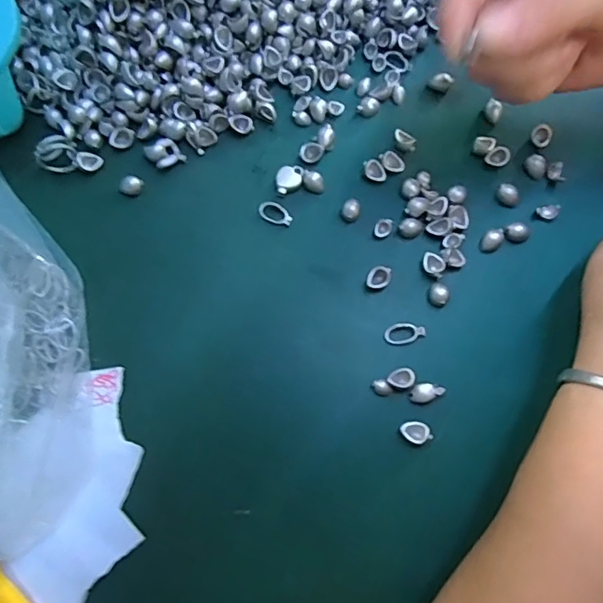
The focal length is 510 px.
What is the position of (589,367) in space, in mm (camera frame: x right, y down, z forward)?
(118, 27, 213)

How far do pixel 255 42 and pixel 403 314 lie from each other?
17.1 centimetres

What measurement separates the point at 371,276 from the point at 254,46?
0.146 meters

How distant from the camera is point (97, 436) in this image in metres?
0.235

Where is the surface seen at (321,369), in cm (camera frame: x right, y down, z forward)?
(0.9, 3.4, 25.3)

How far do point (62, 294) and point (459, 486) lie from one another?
20.8 centimetres

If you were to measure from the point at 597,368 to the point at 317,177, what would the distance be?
15.7 cm

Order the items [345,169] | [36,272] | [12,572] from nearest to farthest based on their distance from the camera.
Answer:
[12,572]
[36,272]
[345,169]

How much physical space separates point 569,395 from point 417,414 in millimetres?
65

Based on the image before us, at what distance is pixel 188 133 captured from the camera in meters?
0.272

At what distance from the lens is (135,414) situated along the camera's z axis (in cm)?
24.1

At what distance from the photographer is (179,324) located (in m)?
0.255

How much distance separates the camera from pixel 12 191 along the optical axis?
0.263 metres

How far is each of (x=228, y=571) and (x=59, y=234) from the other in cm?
18.5

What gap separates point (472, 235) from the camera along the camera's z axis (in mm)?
270

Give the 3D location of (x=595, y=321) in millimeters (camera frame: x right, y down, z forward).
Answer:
(123, 8, 218)

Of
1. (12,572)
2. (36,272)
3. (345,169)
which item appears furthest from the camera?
(345,169)

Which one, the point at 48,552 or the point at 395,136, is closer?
the point at 48,552

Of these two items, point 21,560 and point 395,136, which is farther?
point 395,136

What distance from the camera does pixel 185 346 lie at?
9.93 inches

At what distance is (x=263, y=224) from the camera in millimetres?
267

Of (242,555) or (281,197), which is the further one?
(281,197)

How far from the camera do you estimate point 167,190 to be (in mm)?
268
